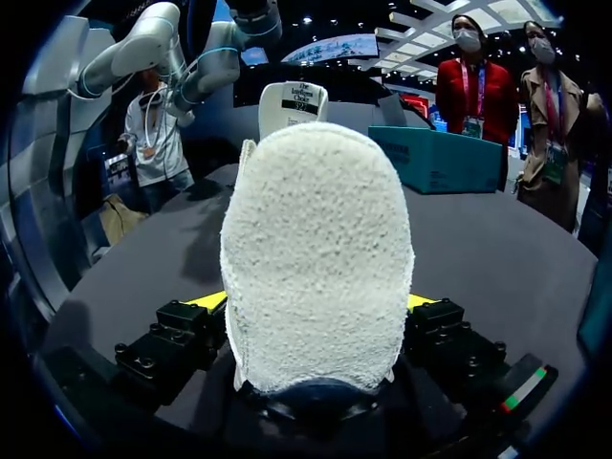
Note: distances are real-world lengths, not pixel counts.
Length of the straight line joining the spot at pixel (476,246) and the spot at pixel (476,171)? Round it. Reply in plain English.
I'd say 30 cm.
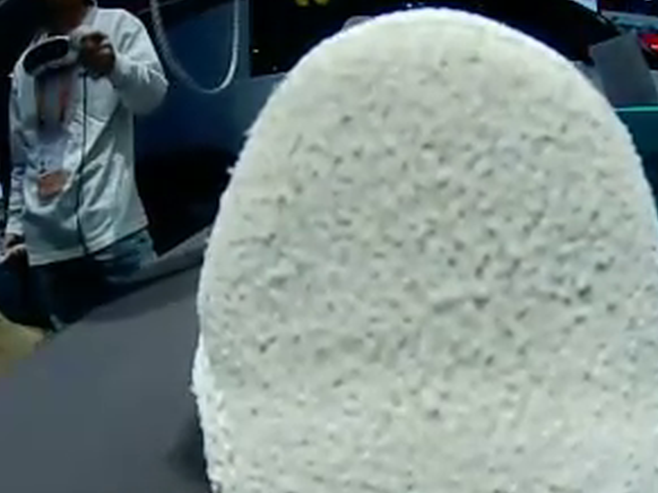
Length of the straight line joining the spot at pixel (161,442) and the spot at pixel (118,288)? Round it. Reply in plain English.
I'd say 37 cm.
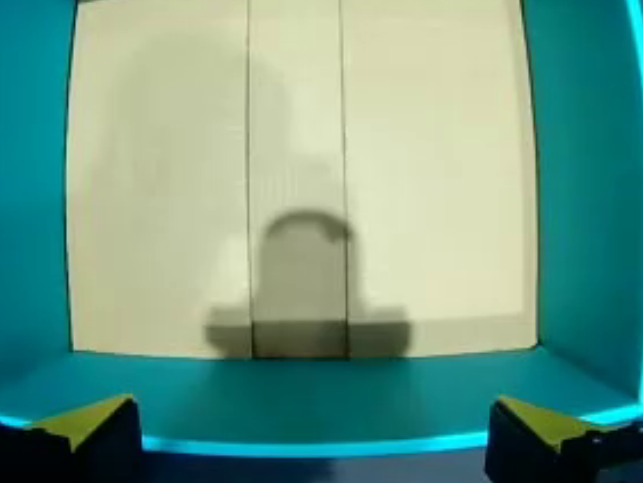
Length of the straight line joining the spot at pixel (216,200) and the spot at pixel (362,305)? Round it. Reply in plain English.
I'd say 13 cm.
